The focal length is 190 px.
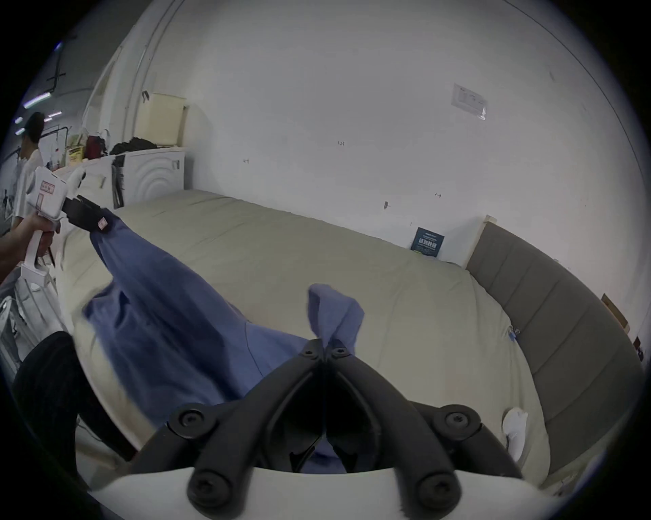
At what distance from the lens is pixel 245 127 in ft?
3.491

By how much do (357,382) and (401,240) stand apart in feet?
3.717

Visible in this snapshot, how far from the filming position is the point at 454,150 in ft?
2.623

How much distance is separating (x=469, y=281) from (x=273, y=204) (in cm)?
123.1

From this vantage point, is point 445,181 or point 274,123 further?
point 274,123

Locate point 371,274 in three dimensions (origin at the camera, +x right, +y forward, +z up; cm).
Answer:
(15.3, 63.8, -4.7)

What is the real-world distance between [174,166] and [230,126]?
0.542m

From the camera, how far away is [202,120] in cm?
110.9

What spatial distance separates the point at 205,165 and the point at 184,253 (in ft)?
3.984

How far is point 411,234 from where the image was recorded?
1.065 metres

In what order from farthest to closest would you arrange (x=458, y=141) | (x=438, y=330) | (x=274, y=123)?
(x=274, y=123), (x=458, y=141), (x=438, y=330)

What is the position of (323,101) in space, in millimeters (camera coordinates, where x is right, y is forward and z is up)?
(-14, 885, 934)

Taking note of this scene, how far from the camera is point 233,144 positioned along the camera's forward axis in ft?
3.729

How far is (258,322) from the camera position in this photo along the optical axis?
1.206 ft

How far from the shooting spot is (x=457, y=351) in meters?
0.371

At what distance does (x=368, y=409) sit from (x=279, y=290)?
43.6 centimetres

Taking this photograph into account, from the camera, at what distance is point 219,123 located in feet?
3.582

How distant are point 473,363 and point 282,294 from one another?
51.1 centimetres

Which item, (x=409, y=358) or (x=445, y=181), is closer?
(x=409, y=358)

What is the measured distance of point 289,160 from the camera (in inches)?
42.89

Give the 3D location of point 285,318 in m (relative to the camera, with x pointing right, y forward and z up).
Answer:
(-0.085, 0.394, -0.125)

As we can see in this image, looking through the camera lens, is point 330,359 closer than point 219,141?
Yes

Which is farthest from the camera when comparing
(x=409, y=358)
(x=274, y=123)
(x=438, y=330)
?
(x=274, y=123)
